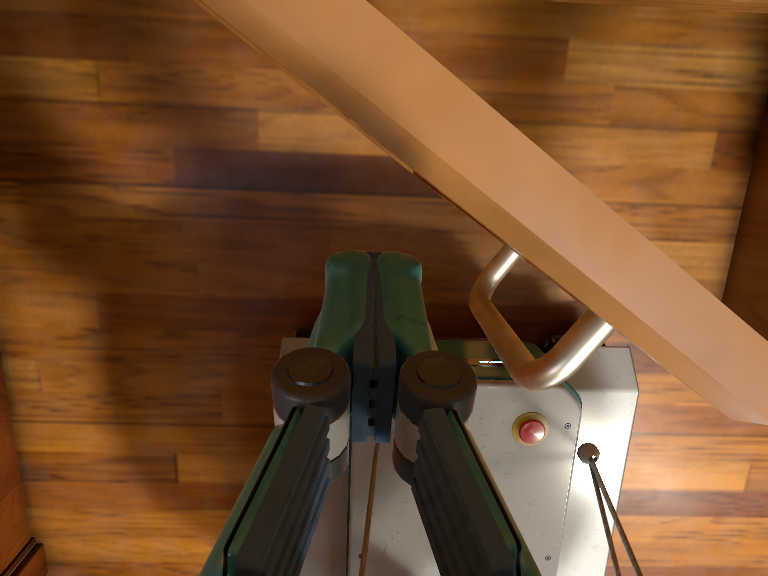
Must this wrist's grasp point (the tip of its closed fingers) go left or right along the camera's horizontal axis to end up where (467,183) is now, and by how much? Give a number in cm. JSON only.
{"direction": "right", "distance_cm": 2.1}

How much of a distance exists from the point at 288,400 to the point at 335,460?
0.77 inches

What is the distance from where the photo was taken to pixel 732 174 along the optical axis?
2.694 feet

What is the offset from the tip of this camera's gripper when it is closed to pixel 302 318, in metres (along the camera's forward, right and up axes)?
(0.725, -0.128, -0.041)

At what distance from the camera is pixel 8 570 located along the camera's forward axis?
88.2cm

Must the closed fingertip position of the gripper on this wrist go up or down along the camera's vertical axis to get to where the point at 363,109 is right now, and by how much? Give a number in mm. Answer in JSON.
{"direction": "up", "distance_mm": 44}

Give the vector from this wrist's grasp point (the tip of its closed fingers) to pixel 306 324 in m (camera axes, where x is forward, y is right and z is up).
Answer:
(0.728, -0.122, -0.051)

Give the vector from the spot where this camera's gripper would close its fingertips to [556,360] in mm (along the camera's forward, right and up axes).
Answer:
(30, 57, -15)

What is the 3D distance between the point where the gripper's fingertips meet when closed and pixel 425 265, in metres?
0.713

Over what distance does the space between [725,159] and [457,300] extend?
45.9 cm

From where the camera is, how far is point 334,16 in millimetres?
102

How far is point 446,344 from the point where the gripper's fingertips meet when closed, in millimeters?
650

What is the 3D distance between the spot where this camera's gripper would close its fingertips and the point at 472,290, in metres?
0.137

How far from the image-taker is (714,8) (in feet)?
2.095

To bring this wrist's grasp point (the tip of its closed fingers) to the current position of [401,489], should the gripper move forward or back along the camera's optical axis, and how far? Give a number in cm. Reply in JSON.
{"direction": "forward", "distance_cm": 56.4}

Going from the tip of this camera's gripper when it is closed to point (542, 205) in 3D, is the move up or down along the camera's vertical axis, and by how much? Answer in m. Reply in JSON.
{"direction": "up", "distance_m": 0.025}

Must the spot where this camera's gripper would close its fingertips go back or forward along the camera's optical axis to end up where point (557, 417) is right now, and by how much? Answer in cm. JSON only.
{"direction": "forward", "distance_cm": 54.2}

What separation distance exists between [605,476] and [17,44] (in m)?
1.033

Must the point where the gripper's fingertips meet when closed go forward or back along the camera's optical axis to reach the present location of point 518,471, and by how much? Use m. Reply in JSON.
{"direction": "forward", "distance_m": 0.562}

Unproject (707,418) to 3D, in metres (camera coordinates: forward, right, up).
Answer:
(0.935, 0.567, -0.229)
